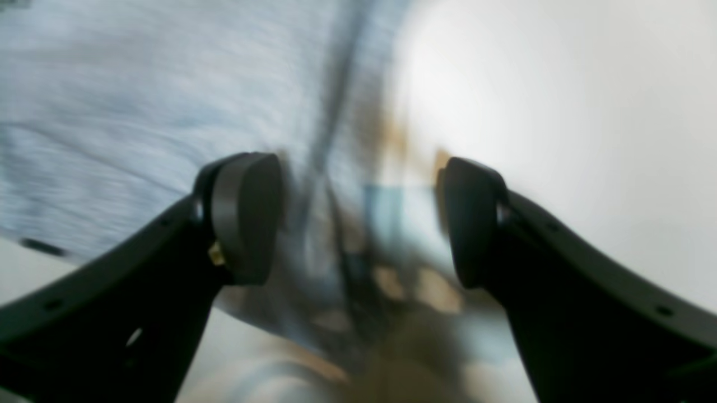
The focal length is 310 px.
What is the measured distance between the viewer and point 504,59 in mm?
129

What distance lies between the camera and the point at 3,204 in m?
0.155

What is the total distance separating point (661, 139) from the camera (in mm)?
129

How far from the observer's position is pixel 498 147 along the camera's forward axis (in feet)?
0.447

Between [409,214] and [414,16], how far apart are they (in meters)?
0.084

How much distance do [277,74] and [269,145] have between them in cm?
3.1

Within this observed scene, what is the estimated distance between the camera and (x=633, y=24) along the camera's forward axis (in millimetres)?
122

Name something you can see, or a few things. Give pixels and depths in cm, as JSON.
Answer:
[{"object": "T-shirt", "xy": [140, 101], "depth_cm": 13.8}]

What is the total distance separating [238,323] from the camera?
0.560ft

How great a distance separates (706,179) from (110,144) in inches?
10.56

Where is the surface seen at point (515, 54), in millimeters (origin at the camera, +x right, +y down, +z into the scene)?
(65, -62, 128)

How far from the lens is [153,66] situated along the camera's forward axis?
134mm

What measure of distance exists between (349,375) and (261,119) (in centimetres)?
14.1

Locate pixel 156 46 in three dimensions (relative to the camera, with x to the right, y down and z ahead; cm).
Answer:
(-8.8, -6.8, 13.2)

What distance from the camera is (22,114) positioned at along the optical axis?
14.4cm
